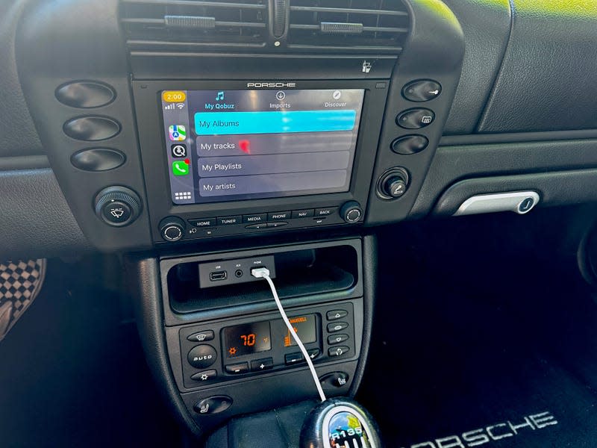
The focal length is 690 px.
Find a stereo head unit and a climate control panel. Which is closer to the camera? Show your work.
Stereo head unit: at (256, 154), depth ≈ 55.2 cm
Climate control panel: at (266, 343), depth ≈ 64.3 cm
Comparison: 55.2 < 64.3
Closer to the camera: stereo head unit
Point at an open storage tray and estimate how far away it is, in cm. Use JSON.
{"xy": [287, 278], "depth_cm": 67.0}
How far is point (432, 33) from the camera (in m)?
0.528
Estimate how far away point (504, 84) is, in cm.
61.1
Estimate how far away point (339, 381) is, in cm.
68.3
